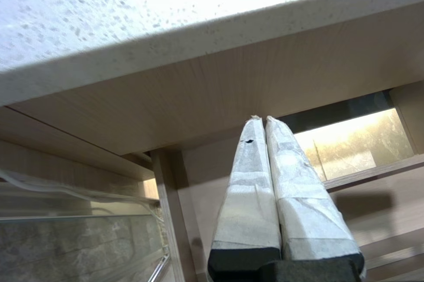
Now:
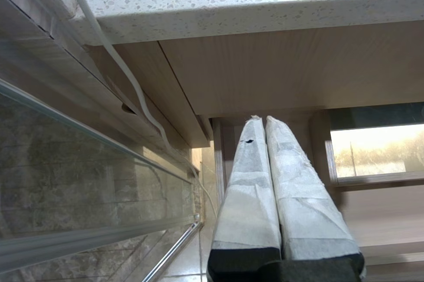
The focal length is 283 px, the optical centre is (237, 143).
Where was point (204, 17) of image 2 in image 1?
[11, 82]
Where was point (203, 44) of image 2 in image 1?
[60, 99]
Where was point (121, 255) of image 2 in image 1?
out of view
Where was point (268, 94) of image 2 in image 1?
[186, 124]
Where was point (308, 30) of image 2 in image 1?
[176, 62]
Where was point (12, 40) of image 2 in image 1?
out of view
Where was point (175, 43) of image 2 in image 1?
[22, 104]
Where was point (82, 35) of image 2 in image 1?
out of view
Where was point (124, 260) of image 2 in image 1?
out of view
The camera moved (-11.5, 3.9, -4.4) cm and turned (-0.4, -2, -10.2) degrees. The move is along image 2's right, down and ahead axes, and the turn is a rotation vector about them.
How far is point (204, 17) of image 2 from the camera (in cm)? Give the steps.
Same point in image 1: (11, 82)
Lens distortion: small
With the camera's turn undone = (11, 82) rotated by (0.4, 2, 10.2) degrees = (40, 44)
Parallax in x = 40 - 204 = -164 px
Pixels from centre = 40 - 237 = -197 px
Depth = (focal length * move right - pixels from centre * move ahead) / parallax = (283 * (-11.5) - (-197) * (-4.4)) / (-164) = (-3254.5 - 866.8) / (-164) = -4121.3 / (-164) = 25.1 cm
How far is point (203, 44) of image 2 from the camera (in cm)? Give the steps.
Same point in image 1: (60, 99)
Lens distortion: small
With the camera's turn undone = (60, 99) rotated by (0.4, 2, 10.2) degrees = (84, 69)
Parallax in x = 84 - 203 = -119 px
Pixels from centre = 84 - 237 = -153 px
Depth = (focal length * move right - pixels from centre * move ahead) / parallax = (283 * (-11.5) - (-153) * (-4.4)) / (-119) = (-3254.5 - 673.2) / (-119) = -3927.7 / (-119) = 33.0 cm
